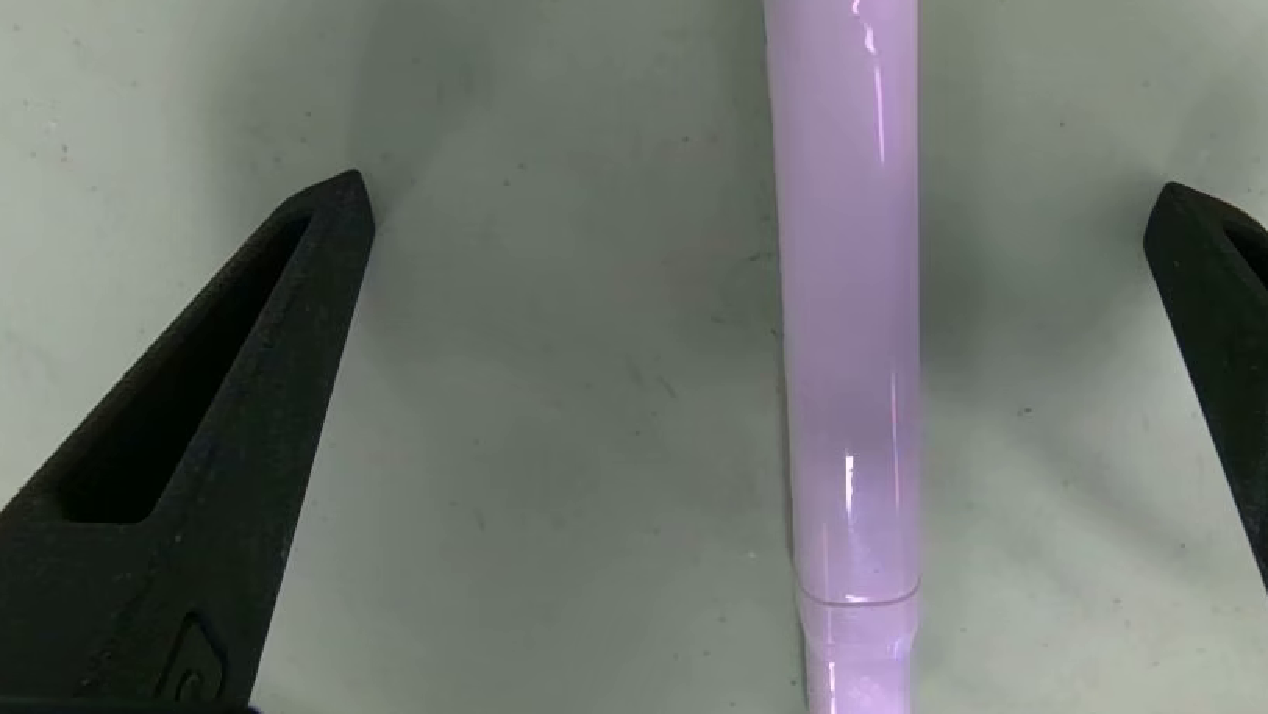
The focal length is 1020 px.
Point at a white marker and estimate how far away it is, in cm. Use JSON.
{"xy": [842, 324], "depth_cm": 11.0}
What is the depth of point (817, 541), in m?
0.122
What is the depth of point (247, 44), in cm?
11.1
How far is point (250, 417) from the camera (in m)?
0.083
